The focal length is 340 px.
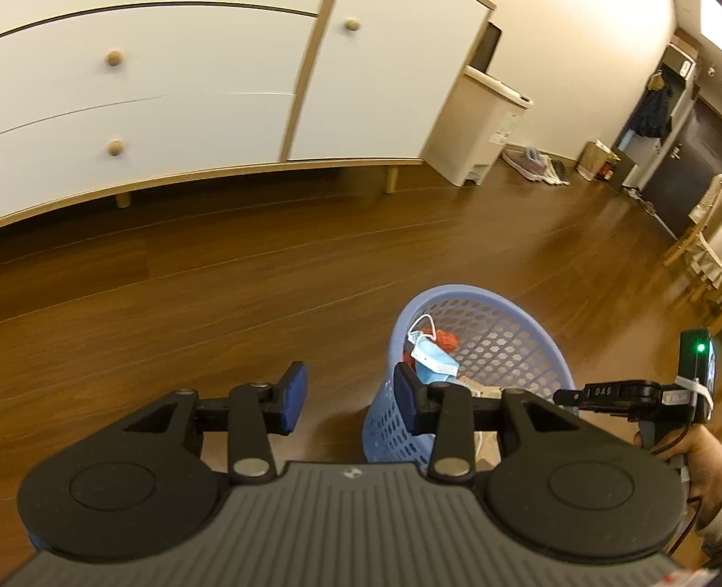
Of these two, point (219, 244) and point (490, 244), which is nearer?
point (219, 244)

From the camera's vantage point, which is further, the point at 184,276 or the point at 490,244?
the point at 490,244

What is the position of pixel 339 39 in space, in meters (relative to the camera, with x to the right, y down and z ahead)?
(-0.035, -0.403, 0.440)

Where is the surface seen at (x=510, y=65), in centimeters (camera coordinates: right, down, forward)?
(58.6, -90.3, 105.3)

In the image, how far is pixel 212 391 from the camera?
0.403 metres

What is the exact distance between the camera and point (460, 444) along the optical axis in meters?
0.070

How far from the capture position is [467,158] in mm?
960

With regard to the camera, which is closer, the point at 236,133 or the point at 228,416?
the point at 228,416

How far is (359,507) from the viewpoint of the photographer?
0.053 meters

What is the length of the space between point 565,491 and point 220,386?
43.3cm

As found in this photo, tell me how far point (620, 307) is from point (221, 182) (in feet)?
4.054

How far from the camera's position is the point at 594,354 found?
0.712m

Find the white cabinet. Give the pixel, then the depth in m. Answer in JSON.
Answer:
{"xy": [178, 95], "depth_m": 0.389}

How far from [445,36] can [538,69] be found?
990 mm

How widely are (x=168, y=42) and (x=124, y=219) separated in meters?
0.350

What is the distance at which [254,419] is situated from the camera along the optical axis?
8.0 cm

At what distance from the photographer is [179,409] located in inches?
3.13

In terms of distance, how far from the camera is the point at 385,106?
0.594 meters

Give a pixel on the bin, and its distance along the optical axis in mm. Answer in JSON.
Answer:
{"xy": [481, 127], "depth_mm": 881}
